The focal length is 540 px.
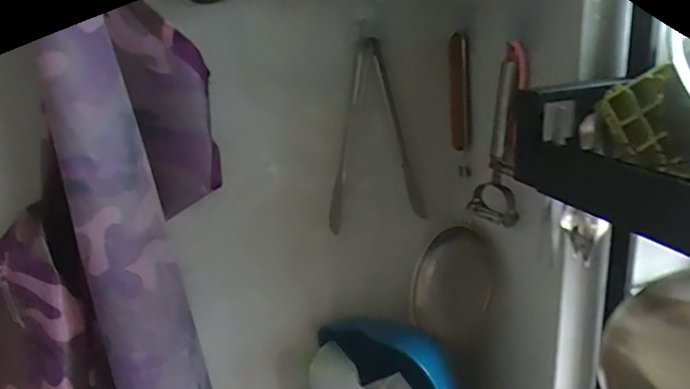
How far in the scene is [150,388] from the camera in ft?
1.825

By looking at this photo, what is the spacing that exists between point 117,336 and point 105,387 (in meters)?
0.079

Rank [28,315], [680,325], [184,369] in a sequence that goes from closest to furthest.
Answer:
[680,325], [28,315], [184,369]

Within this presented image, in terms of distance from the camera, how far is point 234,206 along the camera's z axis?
63.5 centimetres

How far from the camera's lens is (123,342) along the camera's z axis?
53.4cm

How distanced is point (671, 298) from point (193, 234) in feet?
1.515

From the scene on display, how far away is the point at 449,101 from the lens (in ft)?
2.204

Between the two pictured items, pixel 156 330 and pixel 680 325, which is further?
pixel 156 330

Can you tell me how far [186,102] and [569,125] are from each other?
401 mm

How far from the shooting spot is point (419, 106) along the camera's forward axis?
0.670m

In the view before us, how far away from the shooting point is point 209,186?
66.0cm

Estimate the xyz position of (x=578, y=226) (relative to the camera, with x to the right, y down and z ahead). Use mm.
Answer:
(205, 28, 471)

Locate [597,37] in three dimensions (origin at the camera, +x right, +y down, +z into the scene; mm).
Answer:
(222, -138, 472)

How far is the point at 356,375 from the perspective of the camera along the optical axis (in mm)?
703

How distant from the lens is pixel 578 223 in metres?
0.471

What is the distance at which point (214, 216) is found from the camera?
0.613m

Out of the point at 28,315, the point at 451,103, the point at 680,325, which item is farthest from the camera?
the point at 451,103

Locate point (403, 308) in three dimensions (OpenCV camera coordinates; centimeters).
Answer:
(8.2, 15.9, 75.0)

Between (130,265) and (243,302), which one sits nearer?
(130,265)

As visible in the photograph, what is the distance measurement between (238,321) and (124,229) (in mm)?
224

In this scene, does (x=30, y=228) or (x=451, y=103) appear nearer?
(x=30, y=228)

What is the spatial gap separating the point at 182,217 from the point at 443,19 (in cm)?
38.2

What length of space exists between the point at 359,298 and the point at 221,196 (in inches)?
12.62
